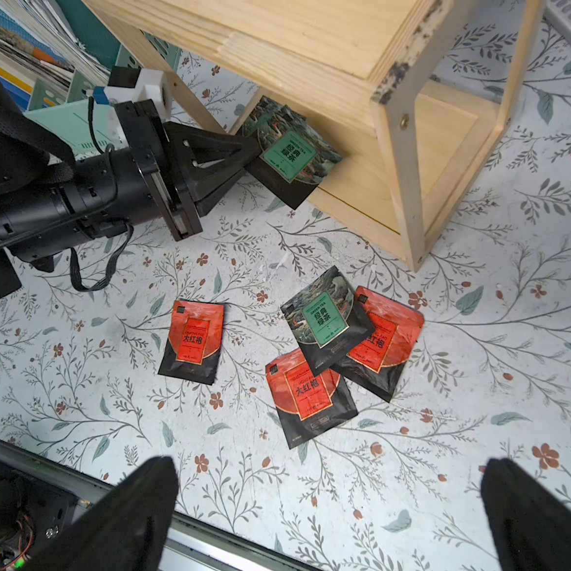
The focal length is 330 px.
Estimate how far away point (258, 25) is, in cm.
19.2
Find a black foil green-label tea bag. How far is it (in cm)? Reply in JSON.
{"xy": [328, 322], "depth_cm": 35.6}
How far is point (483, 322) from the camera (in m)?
0.316
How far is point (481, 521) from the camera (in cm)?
27.9
